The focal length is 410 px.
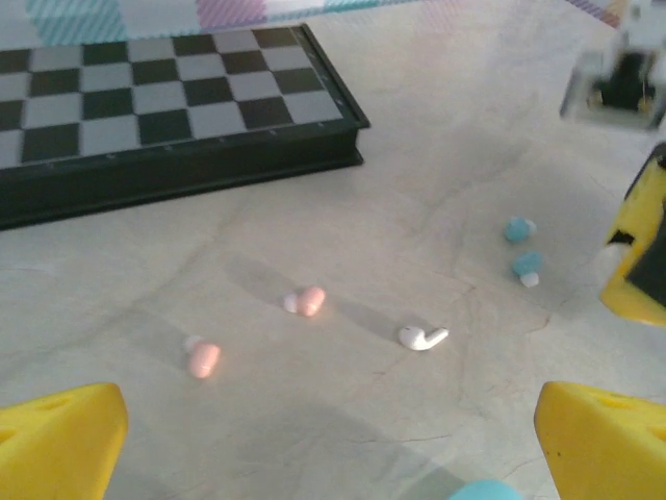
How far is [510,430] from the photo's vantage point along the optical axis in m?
0.237

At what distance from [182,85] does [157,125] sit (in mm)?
56

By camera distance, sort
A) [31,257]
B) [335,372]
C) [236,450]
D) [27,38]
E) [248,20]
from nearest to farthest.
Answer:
[236,450], [335,372], [31,257], [27,38], [248,20]

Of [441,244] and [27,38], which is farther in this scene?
[27,38]

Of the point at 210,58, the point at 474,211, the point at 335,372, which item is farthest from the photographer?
the point at 210,58

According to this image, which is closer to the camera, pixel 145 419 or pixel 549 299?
pixel 145 419

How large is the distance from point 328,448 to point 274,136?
222 mm

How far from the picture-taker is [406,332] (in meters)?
0.265

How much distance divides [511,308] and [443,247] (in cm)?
6.6

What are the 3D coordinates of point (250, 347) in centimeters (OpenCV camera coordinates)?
(-4.8, 6.0, 25.6)

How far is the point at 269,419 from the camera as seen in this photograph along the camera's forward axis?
232mm

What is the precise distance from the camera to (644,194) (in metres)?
0.225

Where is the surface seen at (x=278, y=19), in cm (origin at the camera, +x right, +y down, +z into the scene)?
(-6.6, -31.4, 54.9)

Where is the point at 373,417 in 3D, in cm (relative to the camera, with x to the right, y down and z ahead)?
(2.7, 9.6, 23.7)

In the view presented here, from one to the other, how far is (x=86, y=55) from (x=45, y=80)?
4.7 centimetres

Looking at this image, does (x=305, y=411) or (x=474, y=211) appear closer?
(x=305, y=411)

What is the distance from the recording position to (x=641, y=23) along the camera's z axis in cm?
16.1

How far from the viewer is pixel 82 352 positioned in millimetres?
246

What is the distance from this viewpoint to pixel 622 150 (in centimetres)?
41.0

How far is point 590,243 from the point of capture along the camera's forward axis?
1.083ft

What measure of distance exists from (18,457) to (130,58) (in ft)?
1.275

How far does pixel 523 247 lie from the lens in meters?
0.322

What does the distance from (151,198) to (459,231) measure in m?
0.244
